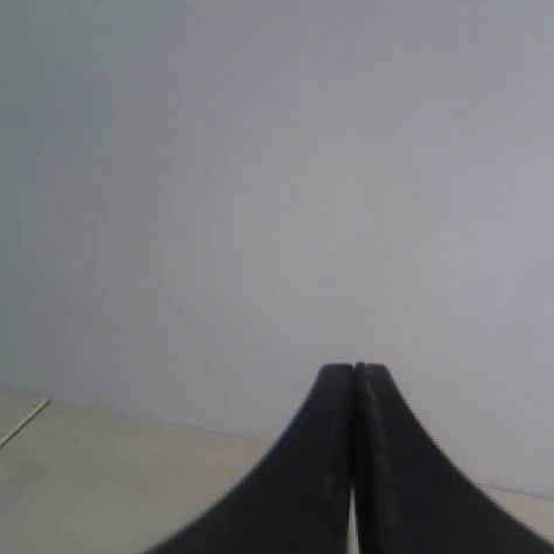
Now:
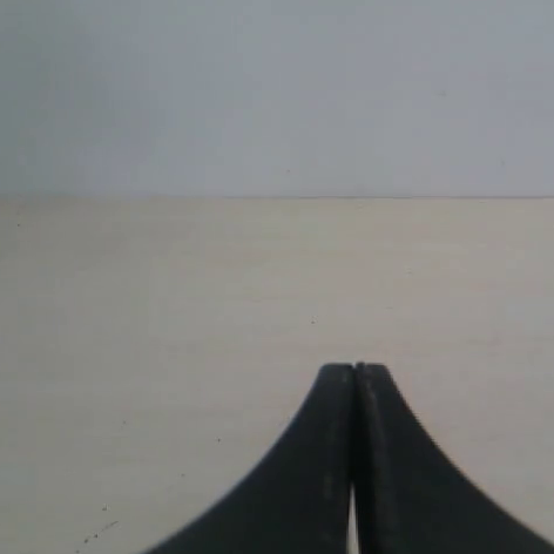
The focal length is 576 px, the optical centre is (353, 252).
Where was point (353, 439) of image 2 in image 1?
on the gripper
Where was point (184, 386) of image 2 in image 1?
out of view
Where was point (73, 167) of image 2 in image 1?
[143, 394]
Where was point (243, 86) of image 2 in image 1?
[297, 360]
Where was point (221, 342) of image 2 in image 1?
out of view
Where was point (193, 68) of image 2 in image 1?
[261, 341]
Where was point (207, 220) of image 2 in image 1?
[240, 463]
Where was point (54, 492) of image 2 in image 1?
out of view
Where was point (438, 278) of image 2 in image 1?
out of view
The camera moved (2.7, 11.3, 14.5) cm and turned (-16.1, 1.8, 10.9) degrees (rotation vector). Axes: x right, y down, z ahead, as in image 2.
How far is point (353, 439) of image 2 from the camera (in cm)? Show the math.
Same point in image 1: it moves with the camera, so can't triangulate
Depth by eye ~ 9.9 cm
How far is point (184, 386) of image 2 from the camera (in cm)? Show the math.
Same point in image 1: out of view, so can't triangulate
Depth by eye ~ 40.4 cm
